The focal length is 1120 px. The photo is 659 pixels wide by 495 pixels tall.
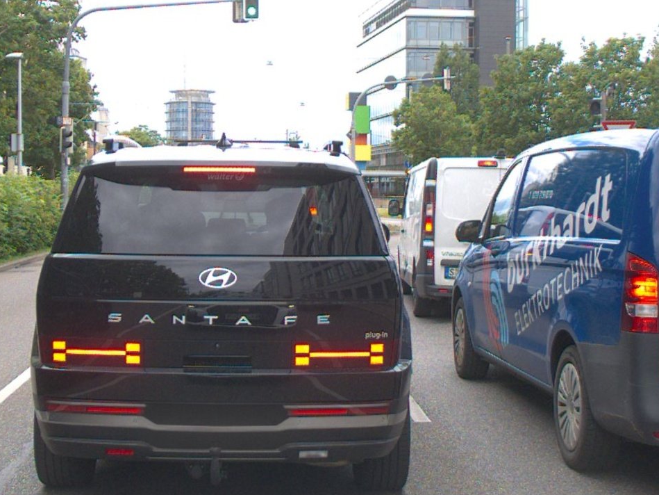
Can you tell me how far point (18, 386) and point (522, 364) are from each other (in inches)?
152

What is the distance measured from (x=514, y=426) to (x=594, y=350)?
150cm

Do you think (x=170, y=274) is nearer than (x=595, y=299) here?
Yes

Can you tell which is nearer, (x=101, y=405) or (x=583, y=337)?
(x=101, y=405)

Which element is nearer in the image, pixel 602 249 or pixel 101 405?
pixel 101 405

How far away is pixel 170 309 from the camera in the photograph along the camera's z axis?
4.87m

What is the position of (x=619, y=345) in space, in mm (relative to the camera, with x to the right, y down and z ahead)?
(1492, 477, 5917)

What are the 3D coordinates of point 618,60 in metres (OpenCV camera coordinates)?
(15.54, -9.62, 61.04)

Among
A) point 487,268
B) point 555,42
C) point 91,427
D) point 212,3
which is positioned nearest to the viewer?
point 91,427

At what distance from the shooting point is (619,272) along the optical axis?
588 cm

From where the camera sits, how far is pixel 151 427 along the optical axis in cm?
485

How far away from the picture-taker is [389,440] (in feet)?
16.5

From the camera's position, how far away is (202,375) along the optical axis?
489cm

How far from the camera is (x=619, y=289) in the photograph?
5.93 metres

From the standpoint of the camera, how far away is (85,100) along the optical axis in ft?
257

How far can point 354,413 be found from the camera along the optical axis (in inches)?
195

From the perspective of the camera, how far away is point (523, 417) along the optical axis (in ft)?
26.1

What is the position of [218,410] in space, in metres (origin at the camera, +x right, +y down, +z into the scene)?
(-0.48, 0.67, 4.85)

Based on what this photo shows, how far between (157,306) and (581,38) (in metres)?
59.3

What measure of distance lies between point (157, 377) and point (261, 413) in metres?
0.47

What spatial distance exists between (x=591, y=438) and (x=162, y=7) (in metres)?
23.5

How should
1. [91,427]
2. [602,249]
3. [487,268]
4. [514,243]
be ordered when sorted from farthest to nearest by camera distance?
[487,268], [514,243], [602,249], [91,427]

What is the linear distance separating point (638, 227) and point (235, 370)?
235 cm
